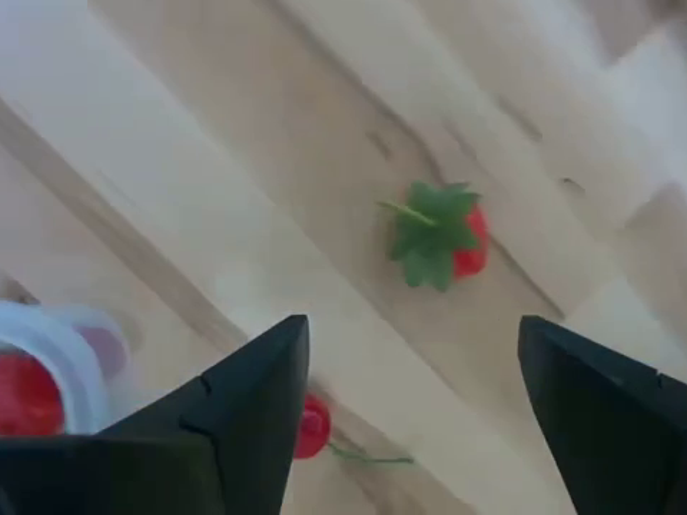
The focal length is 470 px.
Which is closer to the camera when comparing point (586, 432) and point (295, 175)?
point (586, 432)

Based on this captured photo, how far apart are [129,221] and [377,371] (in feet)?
0.368

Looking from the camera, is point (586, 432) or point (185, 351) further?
point (185, 351)

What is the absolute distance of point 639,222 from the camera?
189mm

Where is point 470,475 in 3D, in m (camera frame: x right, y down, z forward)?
(0.057, 0.097, 0.202)

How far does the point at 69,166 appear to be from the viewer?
0.176 metres

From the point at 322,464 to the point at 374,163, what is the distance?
12.7cm

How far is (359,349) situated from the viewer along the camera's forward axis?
19.1 cm

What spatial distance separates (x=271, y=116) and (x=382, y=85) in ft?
0.144

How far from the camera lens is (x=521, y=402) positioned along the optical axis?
19.8 centimetres

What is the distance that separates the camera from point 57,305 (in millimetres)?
183

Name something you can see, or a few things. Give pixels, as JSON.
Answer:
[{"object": "cherry", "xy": [309, 424]}]

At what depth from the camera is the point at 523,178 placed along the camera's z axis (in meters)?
0.184

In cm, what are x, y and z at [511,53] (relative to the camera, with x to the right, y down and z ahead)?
(6.6, -8.0, 17.7)

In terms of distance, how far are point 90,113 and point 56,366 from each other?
9.6 cm

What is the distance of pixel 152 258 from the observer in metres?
0.182

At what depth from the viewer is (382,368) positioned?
0.193 meters
